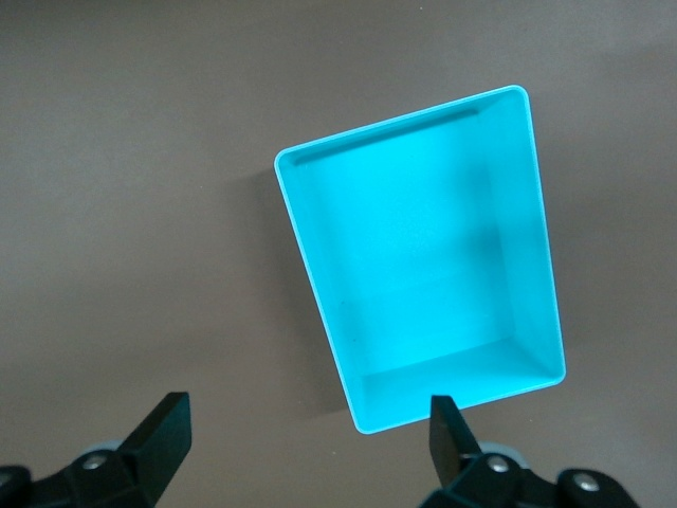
> camera to the bin at (423, 266) distance pls
Report lengths in centimetres.
Approximately 49.2 cm.
> Distance, the bin at (423, 266) to the spot at (467, 84) (centimetres)?
Roughly 20.9 cm in a straight line.
> What depth would a depth sensor at the camera report for the spot at (212, 234) (centimetres)?
That's 47.6 cm.
> Estimate the distance from the camera to the spot at (467, 84). Report lengths in centimetres.
It's 44.5 cm away.
> Could you work out the distance between the spot at (163, 470) and the spot at (212, 234) (centimetres)?
~37.4 cm
